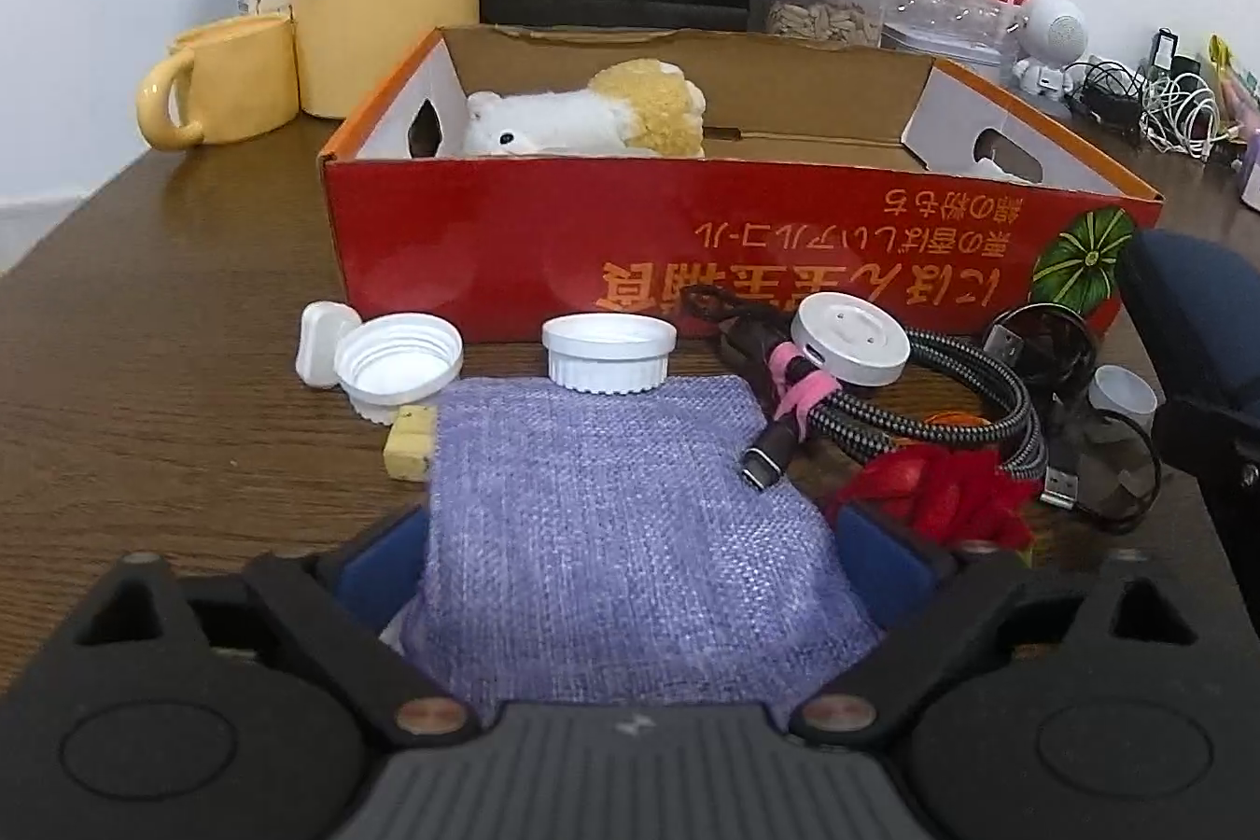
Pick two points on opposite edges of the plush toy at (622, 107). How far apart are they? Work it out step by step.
Actual span ≈ 11.6 cm
Edges: (470, 107), (704, 108)
Span in pixels = √((704 − 470)² + (108 − 107)²) = 234 px
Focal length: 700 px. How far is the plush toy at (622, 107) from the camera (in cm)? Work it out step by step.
Depth = focal length × actual span / span in pixels = 700 × 11.6 / 234 = 34.7 cm
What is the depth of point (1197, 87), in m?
0.60
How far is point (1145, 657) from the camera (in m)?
0.06
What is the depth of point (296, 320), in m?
0.25
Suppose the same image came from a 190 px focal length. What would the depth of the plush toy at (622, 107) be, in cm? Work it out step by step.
Depth = focal length × actual span / span in pixels = 190 × 11.6 / 234 = 9.4 cm
